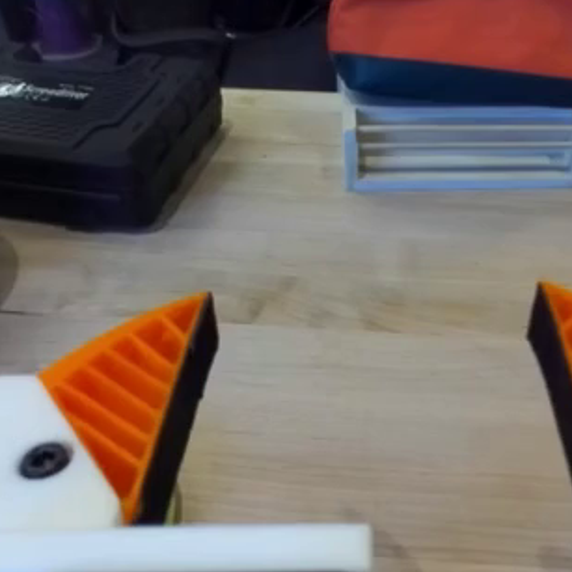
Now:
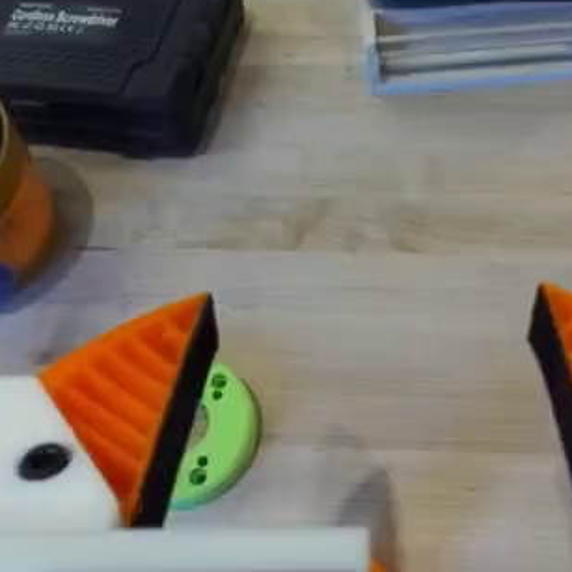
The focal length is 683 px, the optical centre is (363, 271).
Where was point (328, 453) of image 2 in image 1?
hidden
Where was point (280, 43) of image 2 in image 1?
[256, 146]
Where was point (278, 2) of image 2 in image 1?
[258, 116]
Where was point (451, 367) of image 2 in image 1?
[435, 457]
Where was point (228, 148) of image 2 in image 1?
[186, 227]
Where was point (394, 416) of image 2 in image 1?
[359, 513]
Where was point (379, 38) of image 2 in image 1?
[359, 127]
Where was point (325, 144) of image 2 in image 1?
[294, 229]
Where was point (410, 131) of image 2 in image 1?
[388, 222]
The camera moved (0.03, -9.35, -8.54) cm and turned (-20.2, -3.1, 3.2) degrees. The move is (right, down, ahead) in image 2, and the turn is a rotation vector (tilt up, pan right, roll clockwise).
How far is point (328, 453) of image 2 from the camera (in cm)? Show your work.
Match in image 1: hidden, so can't triangulate
Depth ≈ 40.9 cm
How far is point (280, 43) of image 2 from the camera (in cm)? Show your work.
Match in image 1: (256, 146)
Lens distortion: small
Without the rotation = (256, 146) rotated by (20.2, 3.1, -3.2) degrees = (267, -124)
Disparity in y = -124 - 43 = -167 px
Pixels from centre = -124 - 271 = -395 px
Depth = (focal length * move down - pixels from centre * move ahead) / disparity = (683 * (-9.35) - (-395) * (-8.54)) / (-167) = (-6386.05 - 3373.3) / (-167) = -9759.35 / (-167) = 58.4 cm
